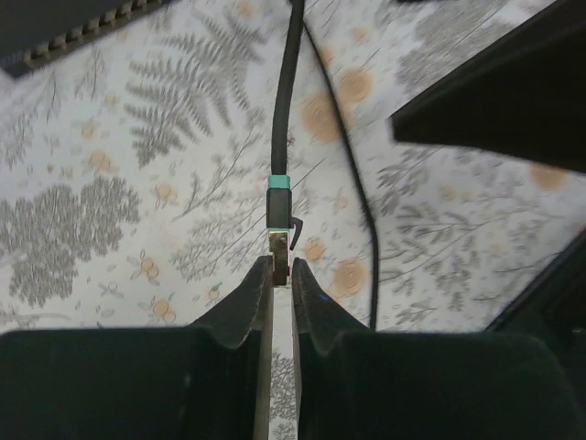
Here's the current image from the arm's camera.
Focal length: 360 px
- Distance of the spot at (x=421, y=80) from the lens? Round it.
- It's roughly 33 centimeters from the lens.
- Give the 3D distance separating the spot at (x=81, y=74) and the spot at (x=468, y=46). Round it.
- They're about 35 centimeters apart.
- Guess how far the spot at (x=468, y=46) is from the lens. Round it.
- That's 34 centimeters.
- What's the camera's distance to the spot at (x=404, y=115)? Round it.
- I'd estimate 13 centimeters.
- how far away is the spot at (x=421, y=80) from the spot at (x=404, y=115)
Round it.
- About 24 centimeters, straight-line.
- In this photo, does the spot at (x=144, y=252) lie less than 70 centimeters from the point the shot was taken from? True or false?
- True
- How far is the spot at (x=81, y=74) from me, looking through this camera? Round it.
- It's 30 centimeters away.
